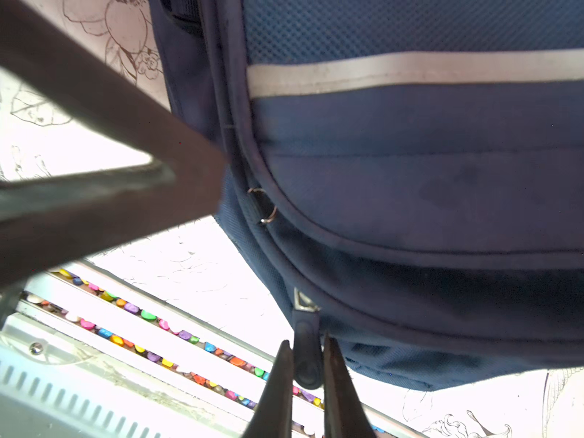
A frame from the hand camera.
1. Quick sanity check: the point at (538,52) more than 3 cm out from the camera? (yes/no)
yes
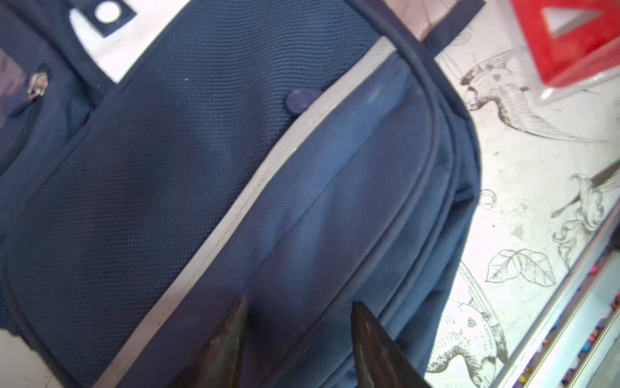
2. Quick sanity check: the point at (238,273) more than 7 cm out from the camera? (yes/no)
yes
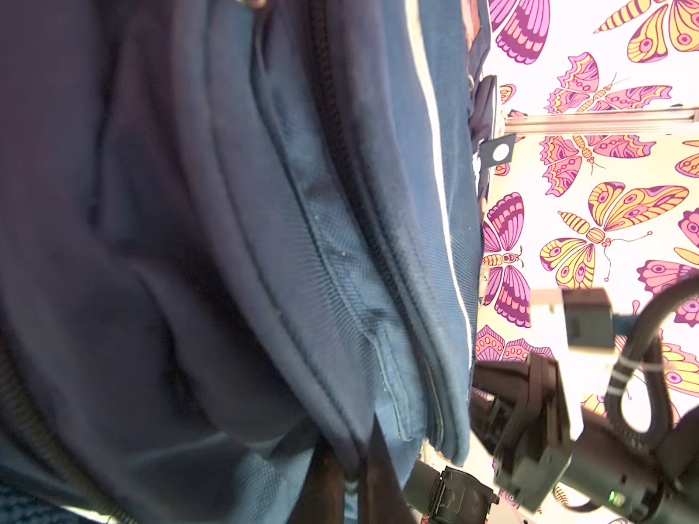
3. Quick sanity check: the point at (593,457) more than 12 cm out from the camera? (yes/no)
yes
